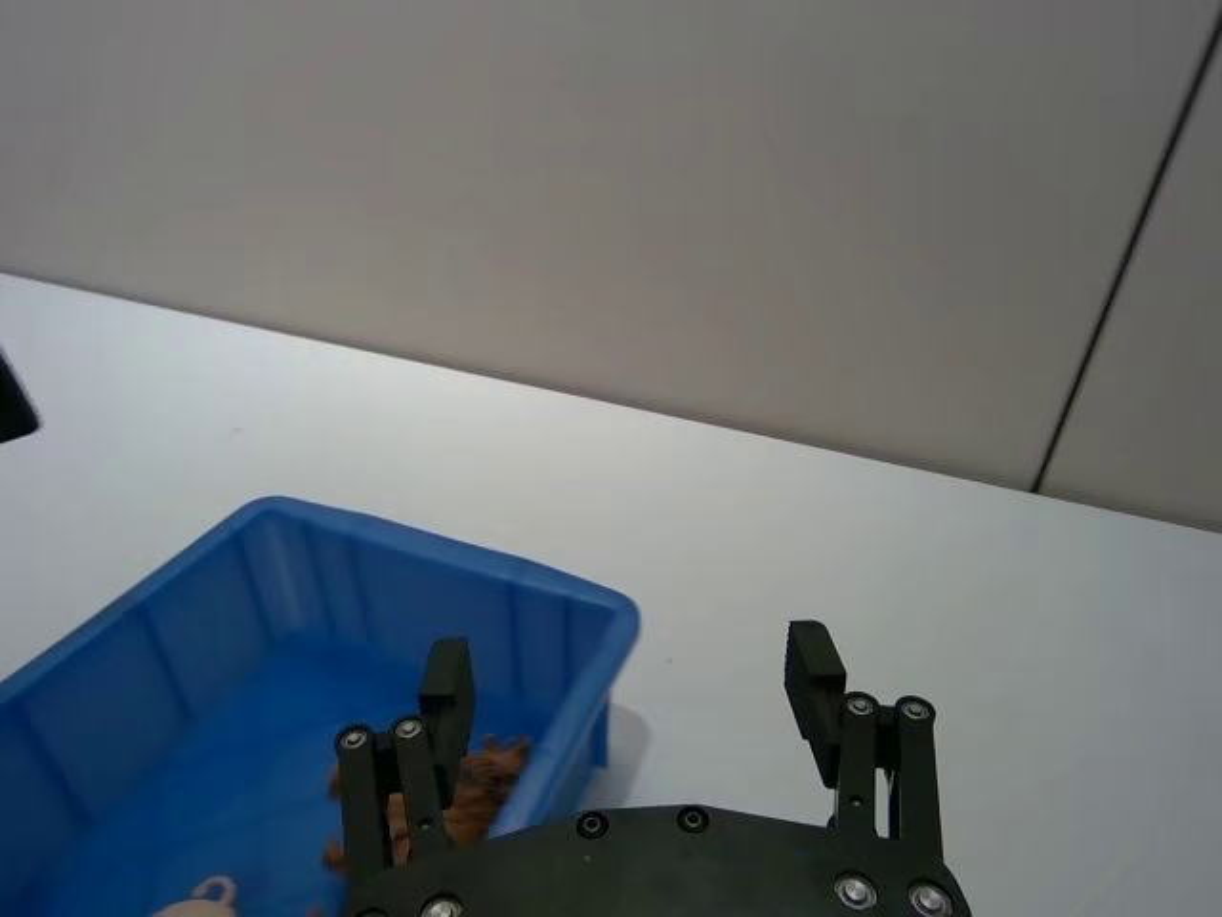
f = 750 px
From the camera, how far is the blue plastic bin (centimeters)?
29.2 centimeters
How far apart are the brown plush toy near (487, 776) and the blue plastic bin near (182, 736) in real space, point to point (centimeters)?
12.9 centimeters
